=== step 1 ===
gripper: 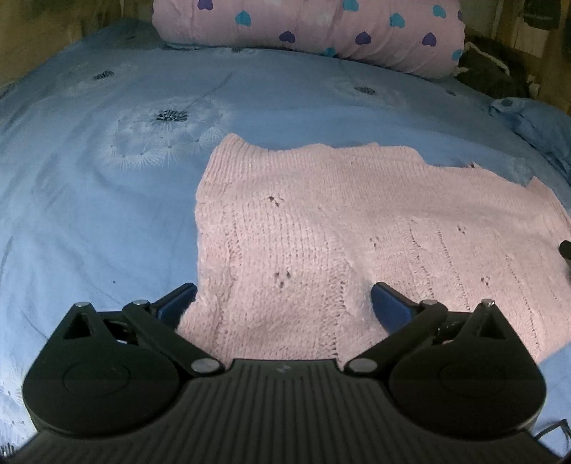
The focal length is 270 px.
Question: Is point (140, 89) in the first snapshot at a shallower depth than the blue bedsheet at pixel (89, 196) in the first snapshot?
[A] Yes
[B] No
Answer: B

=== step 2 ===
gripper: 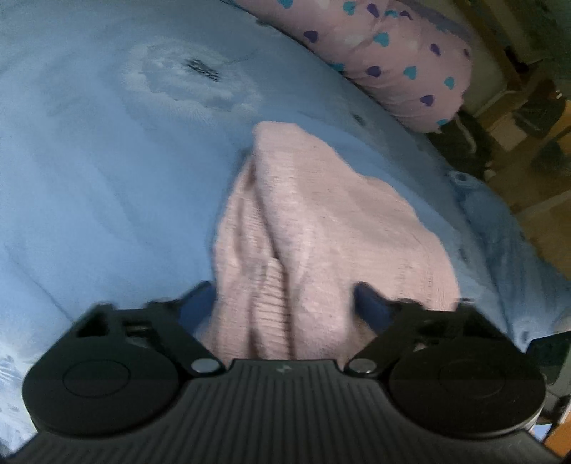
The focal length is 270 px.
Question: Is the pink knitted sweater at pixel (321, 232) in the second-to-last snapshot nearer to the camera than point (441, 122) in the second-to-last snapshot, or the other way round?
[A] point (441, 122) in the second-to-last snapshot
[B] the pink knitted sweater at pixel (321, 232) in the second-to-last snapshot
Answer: B

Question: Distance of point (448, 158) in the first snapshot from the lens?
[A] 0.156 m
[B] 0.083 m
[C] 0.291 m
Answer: C

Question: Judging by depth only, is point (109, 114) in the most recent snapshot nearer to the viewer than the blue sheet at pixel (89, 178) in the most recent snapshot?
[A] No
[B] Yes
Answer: A

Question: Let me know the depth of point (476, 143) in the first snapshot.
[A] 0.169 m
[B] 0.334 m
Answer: B

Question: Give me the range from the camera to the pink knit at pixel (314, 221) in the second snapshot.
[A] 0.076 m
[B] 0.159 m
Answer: B

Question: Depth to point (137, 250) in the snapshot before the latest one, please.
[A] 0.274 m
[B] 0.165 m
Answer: B

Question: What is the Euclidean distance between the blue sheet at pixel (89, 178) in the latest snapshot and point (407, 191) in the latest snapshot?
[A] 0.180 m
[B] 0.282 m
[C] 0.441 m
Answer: C

